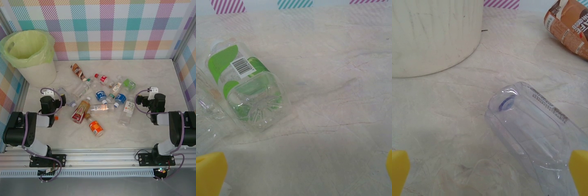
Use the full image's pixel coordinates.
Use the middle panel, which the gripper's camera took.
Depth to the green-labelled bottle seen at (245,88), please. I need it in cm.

~15.6 cm

